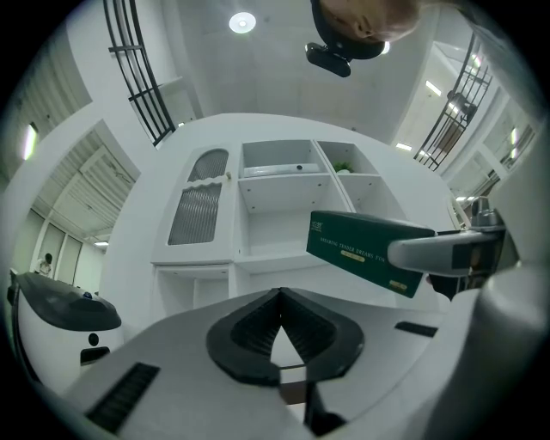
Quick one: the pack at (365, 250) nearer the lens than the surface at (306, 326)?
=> nope
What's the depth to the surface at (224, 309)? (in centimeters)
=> 7.1cm
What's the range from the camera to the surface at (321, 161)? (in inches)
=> 22.2in
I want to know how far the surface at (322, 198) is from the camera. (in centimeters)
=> 62.2cm
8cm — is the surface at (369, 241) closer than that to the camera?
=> nope
